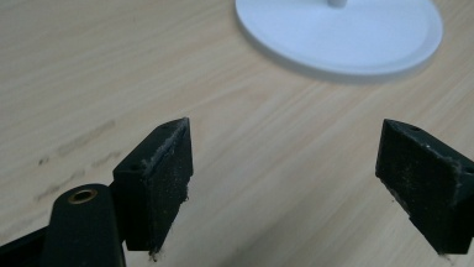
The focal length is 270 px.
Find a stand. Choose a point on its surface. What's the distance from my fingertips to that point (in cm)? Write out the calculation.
Where the fingertips would meet: at (286, 133), depth ≈ 11.2 cm
Stand: at (340, 22), depth ≈ 25.4 cm
Forward = object depth - fingertip depth = 25.4 - 11.2 = 14.2 cm
Right of the fingertips ≈ 6.5 cm
Down from the fingertips ≈ -9.7 cm
Distance = √(forward² + right² + down²) = √(14.2² + 6.5² + (-9.7)²) = 18.4 cm
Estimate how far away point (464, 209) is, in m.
0.067
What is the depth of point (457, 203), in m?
0.067
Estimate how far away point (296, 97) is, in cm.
21.1
